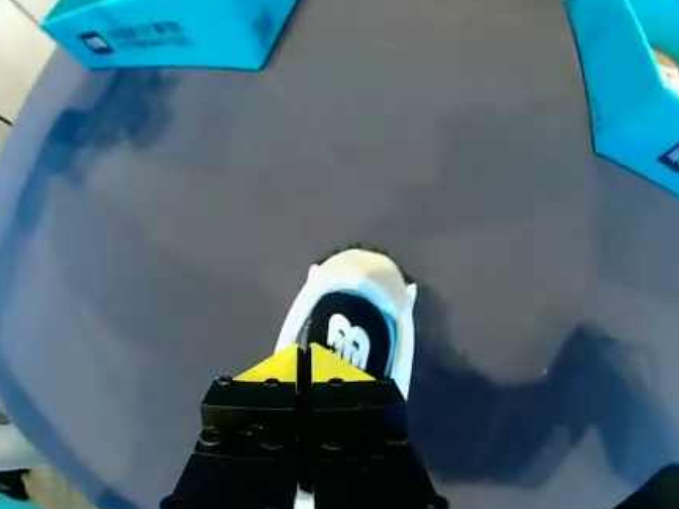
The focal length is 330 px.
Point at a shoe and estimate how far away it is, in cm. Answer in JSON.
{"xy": [354, 302], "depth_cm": 18.9}
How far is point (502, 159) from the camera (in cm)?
28.6
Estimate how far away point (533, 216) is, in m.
0.267
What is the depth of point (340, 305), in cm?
19.4
